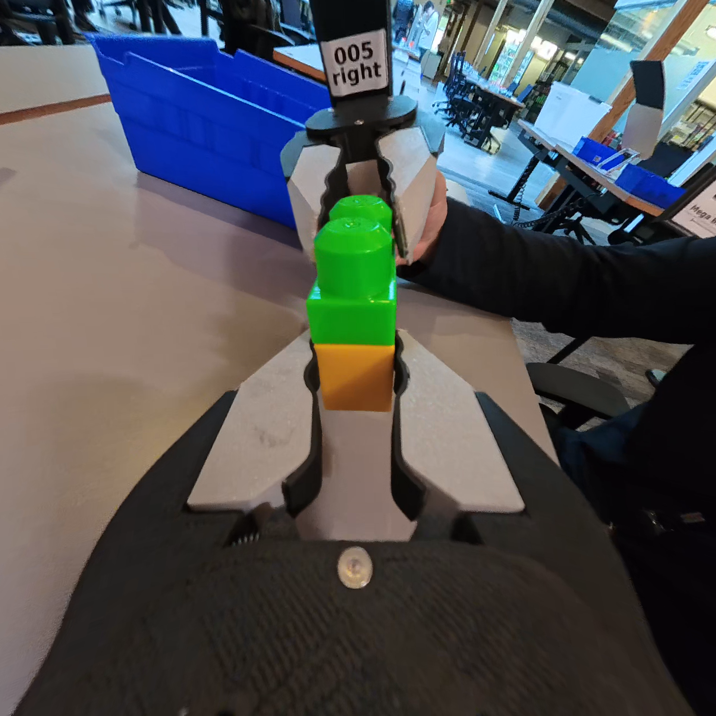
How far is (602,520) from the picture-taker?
34.5 centimetres

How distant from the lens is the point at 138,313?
212 millimetres

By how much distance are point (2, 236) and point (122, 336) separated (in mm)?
130

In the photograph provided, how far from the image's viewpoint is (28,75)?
393mm

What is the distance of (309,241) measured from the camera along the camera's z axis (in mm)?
133

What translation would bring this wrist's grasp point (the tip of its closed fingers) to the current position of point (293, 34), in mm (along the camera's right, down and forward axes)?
(-413, -2061, 1777)

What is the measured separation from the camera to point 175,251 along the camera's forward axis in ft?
0.868

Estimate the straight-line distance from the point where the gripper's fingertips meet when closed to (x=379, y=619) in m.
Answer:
0.121

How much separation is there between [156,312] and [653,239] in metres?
2.417

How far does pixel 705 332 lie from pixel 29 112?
78.6 centimetres

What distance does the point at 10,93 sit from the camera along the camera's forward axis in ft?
1.150

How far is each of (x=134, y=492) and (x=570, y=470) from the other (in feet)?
1.601

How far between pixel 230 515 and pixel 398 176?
149 mm

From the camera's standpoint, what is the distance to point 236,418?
83 mm

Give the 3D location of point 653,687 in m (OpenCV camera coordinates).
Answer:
(0.040, 0.045, 0.041)

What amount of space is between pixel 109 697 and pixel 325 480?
144mm

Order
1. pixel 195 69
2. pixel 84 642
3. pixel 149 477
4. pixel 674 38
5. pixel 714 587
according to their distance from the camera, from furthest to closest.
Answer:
pixel 674 38
pixel 195 69
pixel 714 587
pixel 149 477
pixel 84 642

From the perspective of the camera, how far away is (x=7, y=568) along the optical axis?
11.9cm

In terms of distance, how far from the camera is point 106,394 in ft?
0.563

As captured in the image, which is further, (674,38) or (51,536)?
(674,38)

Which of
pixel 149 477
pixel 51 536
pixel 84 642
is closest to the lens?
pixel 84 642

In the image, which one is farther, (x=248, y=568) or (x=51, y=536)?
(x=51, y=536)

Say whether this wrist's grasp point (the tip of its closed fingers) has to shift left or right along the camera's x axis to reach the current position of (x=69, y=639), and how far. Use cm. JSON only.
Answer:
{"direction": "left", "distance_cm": 4.3}

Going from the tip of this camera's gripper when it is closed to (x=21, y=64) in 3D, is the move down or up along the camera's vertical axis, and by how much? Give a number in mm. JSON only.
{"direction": "up", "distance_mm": 384}

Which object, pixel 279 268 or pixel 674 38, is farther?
pixel 674 38

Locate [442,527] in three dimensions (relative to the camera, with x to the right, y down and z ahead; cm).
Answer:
(1.6, 3.3, 5.8)

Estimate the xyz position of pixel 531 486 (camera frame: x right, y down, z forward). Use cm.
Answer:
(3.8, 2.8, 6.6)
